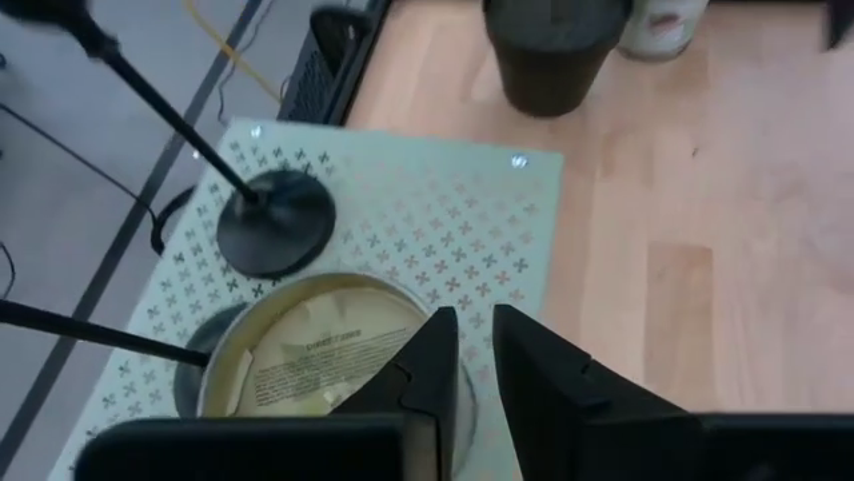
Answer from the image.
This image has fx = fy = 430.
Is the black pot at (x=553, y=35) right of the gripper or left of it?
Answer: right
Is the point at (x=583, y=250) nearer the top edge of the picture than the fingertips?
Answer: yes
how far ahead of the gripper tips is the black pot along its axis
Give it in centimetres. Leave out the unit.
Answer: 27.5
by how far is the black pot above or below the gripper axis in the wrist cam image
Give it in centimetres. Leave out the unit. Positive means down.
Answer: -9.4
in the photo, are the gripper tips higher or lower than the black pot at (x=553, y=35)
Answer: lower
